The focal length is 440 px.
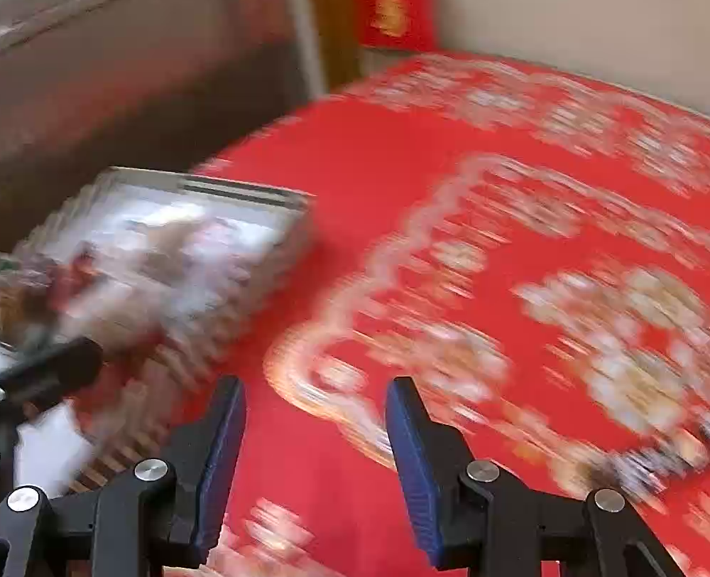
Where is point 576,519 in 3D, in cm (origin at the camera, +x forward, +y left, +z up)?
(6.9, -4.5, -4.5)

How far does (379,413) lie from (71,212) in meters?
0.32

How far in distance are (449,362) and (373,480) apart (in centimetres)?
7.5

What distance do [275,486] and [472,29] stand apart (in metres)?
0.69

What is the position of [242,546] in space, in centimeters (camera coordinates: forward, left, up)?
(16.3, 4.7, -11.3)

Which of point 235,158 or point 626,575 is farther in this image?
point 235,158

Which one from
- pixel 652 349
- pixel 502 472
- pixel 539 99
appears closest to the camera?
pixel 502 472

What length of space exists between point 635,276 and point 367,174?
0.23 m

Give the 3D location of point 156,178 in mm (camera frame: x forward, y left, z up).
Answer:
(344, 171, 97)

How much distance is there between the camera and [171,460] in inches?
3.20

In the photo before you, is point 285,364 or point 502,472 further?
point 285,364

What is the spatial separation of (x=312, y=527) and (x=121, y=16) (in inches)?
23.36

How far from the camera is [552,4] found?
487mm

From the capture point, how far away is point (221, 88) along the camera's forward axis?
611 millimetres

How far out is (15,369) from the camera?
100 millimetres

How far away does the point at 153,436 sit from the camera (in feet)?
0.65

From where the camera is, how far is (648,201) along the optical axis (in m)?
0.30

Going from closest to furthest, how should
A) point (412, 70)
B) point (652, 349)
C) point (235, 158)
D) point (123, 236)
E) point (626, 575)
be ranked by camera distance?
point (626, 575), point (652, 349), point (123, 236), point (235, 158), point (412, 70)

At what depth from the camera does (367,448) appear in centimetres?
19.4

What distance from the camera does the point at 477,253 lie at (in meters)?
0.28

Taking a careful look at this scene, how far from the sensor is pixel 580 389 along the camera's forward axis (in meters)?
0.20

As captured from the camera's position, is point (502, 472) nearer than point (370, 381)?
Yes

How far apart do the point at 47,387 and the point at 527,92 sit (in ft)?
1.82
